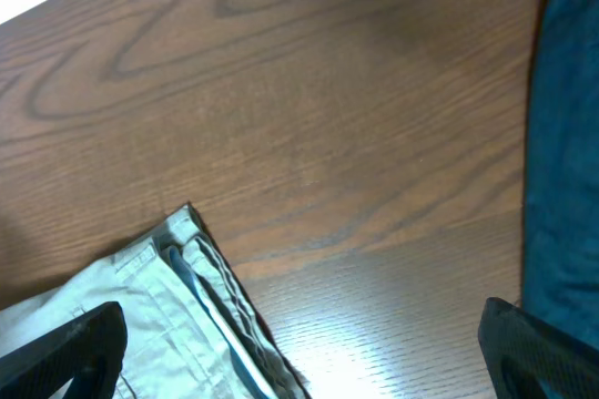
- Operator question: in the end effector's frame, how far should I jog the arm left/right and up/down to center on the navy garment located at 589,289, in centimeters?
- Right 21.2 centimetres / down 9.9 centimetres.
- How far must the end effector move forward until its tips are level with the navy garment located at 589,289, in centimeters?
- ~14.0 centimetres.
